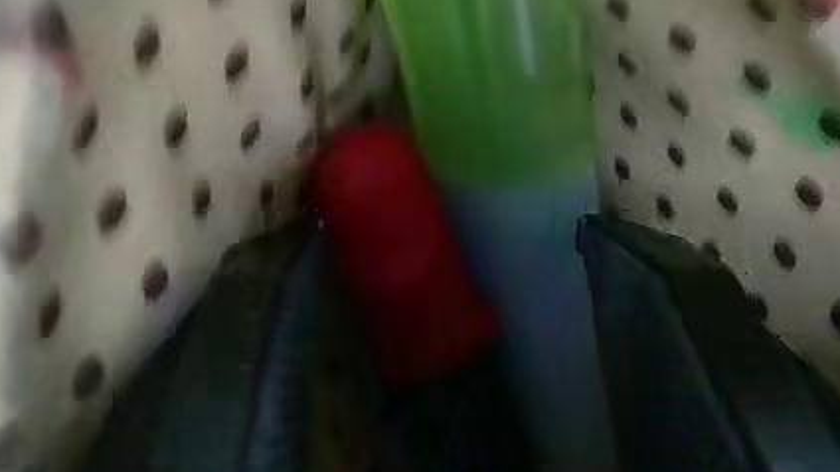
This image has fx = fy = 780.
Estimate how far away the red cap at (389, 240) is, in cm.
10.3
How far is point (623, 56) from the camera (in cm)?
10.1
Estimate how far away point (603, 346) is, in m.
0.096
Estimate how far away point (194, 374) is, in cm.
6.6
